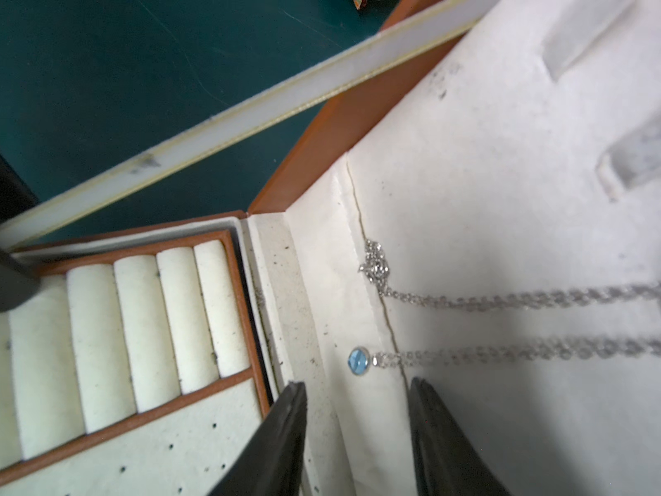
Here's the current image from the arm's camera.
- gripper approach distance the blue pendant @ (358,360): 19 mm.
